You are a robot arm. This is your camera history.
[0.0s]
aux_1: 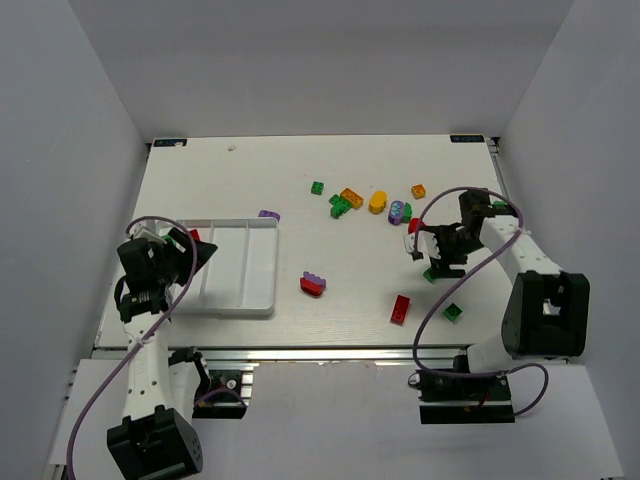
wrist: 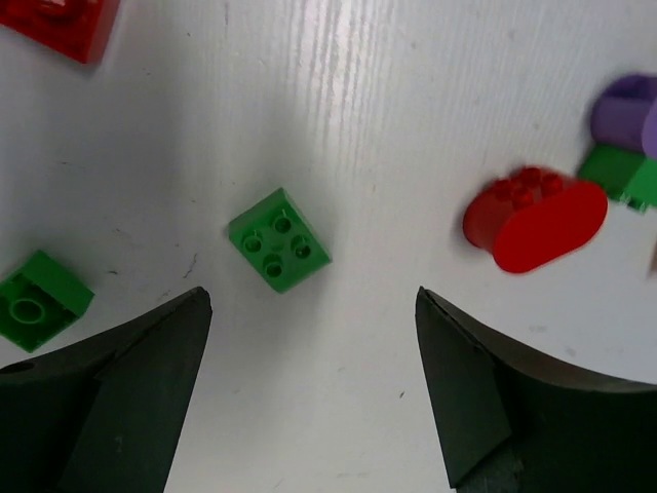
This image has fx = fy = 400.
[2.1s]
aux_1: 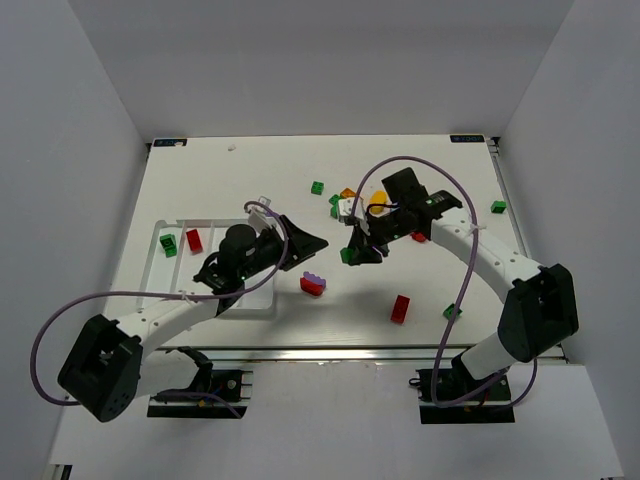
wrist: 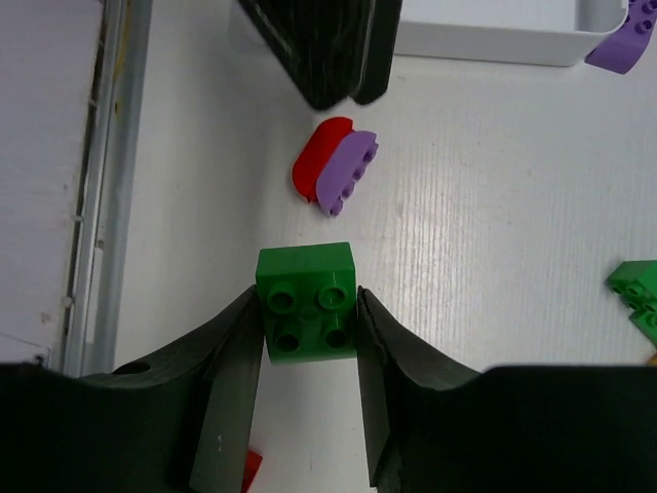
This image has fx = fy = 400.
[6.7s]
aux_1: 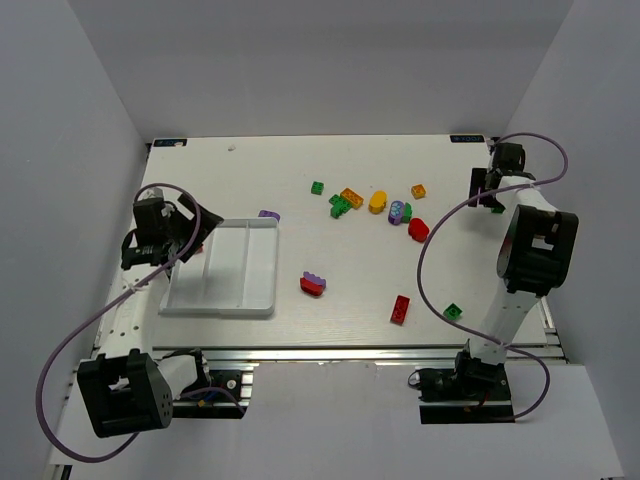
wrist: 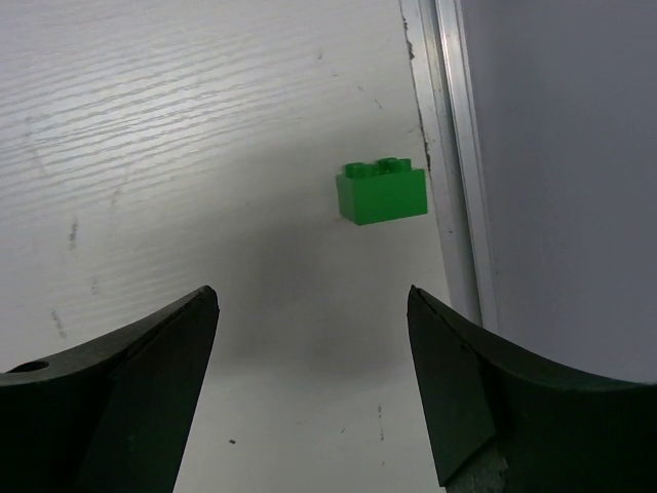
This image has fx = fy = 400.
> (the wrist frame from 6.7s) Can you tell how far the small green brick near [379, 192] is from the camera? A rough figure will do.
Roughly 167 mm.
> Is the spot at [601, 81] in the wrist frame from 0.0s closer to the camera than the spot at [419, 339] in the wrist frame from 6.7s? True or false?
False.
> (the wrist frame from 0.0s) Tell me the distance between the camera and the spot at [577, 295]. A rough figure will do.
Roughly 270 mm.
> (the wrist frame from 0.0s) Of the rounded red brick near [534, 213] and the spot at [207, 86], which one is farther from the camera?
The rounded red brick near [534, 213].
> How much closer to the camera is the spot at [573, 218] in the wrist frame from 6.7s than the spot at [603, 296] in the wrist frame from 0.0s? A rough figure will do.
84 mm.
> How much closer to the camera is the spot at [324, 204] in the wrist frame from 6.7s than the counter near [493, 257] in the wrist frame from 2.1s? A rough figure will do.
107 mm.
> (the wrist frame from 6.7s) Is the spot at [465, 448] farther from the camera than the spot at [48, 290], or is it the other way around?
The spot at [48, 290].
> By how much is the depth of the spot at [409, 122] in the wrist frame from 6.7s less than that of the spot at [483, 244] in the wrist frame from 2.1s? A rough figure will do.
110 mm.
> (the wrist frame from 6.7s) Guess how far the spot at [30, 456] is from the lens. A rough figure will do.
Roughly 61 mm.
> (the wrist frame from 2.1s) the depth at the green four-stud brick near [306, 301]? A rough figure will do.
Roughly 128 mm.
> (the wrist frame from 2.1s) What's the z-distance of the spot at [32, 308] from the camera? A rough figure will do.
Roughly 304 mm.
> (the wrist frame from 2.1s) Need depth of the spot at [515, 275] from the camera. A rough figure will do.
Roughly 300 mm.
